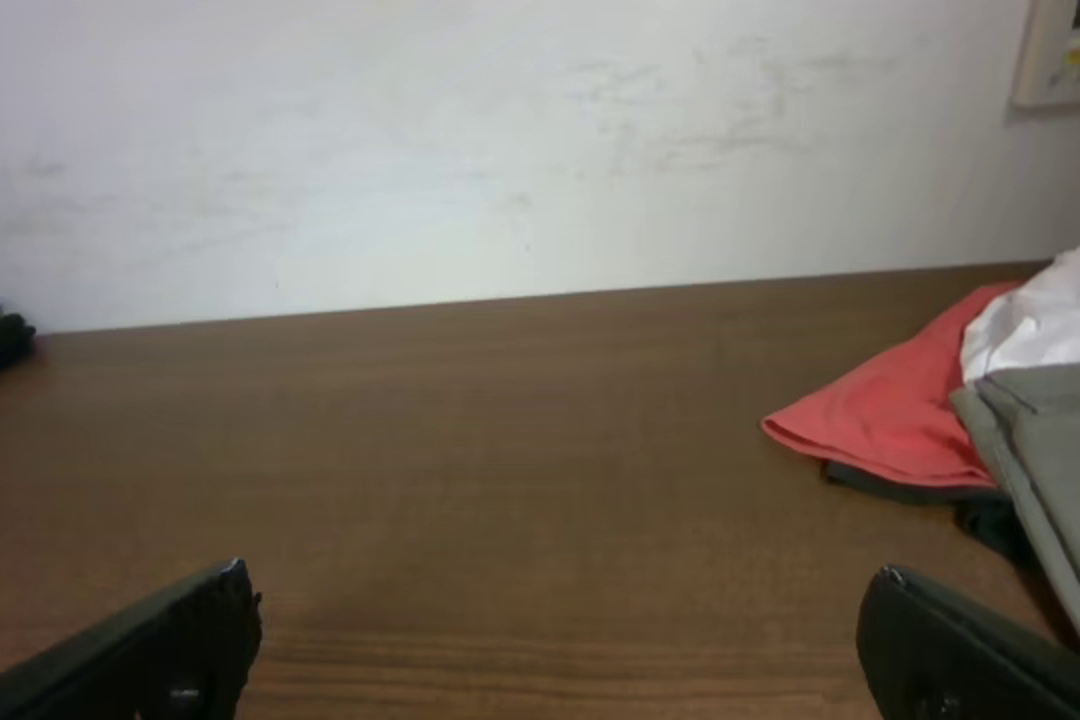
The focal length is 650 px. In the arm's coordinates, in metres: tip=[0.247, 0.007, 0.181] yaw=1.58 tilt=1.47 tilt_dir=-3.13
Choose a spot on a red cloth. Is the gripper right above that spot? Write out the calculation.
Red cloth: at (877, 423)
Where the gripper would land: below the image
Error right in the image: about 0.179 m
Error up in the image: about 0.266 m
Image right, in the arm's axes = (cos(yaw), sin(yaw)) = (cos(1.58), sin(1.58)) = (-0.009, 1.000)
Image up, in the arm's axes = (-sin(yaw), cos(yaw)) = (-1.000, -0.009)
Move = error right * image right + error up * image up = 0.179 * (-0.009, 1.000) + 0.266 * (-1.000, -0.009) = (-0.268, 0.177) m
Goal = tip + move = (0.247, 0.007) + (-0.268, 0.177) = (-0.021, 0.184) m
Distance to move = sqrt((-0.268)^2 + 0.177^2) = 0.321 m
Lined up (within 0.02 m)? 0.321 >= 0.02, so no
